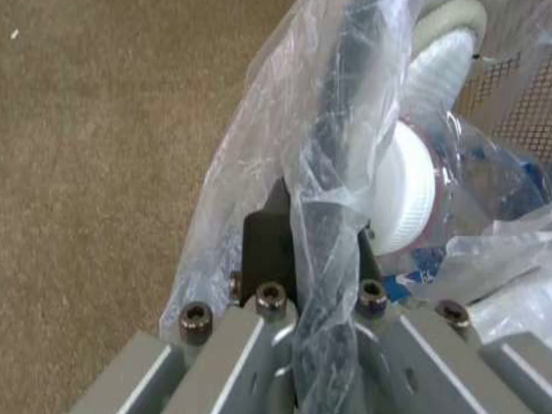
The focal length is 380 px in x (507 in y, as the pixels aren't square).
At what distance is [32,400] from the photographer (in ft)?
1.185

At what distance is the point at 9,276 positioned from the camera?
393 mm

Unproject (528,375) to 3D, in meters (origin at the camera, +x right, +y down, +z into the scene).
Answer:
(0.050, 0.025, 0.075)

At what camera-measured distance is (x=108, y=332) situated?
396 millimetres

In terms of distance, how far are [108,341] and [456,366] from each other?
0.393 metres

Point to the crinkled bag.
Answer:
[293, 129]

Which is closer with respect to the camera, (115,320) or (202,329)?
(202,329)

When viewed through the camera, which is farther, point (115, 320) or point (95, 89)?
point (95, 89)

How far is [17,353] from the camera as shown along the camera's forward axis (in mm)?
371

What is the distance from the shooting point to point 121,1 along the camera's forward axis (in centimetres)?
55.2

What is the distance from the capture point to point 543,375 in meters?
0.074

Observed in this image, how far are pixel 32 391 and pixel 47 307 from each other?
0.063 metres

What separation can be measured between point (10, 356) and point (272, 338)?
398mm

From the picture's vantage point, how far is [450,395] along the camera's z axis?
0.073 m

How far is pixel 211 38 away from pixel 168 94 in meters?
0.101

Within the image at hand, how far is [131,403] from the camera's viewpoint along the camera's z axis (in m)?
0.068

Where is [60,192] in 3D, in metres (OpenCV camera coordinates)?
(-0.256, -0.013, 0.434)

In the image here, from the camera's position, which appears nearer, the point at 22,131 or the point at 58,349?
the point at 58,349
